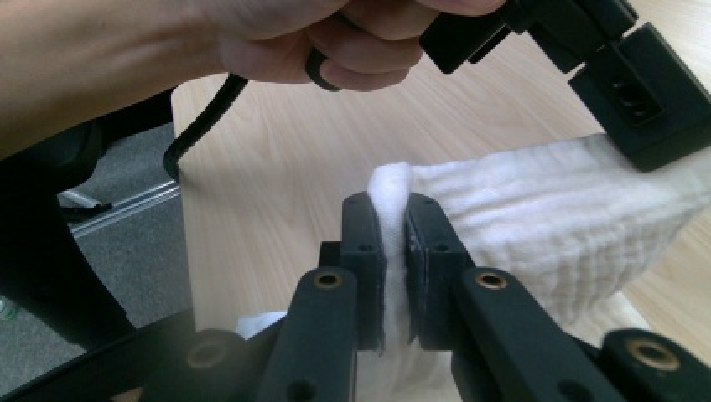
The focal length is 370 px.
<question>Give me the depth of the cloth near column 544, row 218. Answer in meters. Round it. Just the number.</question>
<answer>0.11</answer>
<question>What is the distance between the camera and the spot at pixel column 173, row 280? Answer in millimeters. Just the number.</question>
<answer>1027</answer>
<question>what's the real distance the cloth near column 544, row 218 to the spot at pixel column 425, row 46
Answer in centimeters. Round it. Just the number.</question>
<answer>7</answer>
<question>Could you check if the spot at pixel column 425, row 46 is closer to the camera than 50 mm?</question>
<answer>No.</answer>
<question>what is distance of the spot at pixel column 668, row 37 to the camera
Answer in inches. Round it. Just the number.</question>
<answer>12</answer>
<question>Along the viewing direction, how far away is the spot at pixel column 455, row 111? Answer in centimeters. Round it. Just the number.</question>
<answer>29</answer>
